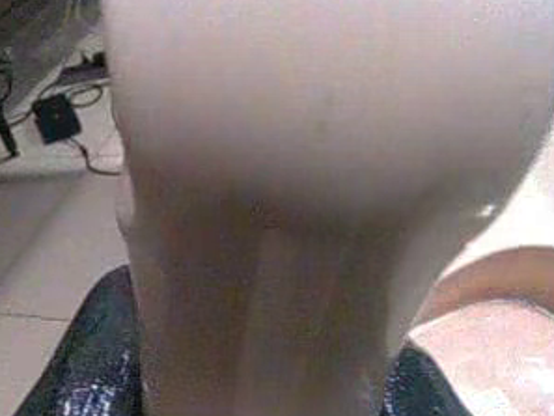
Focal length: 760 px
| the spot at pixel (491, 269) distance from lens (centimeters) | 59.7 |
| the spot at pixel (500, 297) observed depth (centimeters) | 61.4 |
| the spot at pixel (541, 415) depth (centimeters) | 56.1 |
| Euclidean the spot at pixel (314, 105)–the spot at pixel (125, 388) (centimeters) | 2.9 |
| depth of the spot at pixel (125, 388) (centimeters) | 6.5 |
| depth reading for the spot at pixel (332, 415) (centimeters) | 5.8 |
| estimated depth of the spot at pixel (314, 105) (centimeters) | 5.7 |
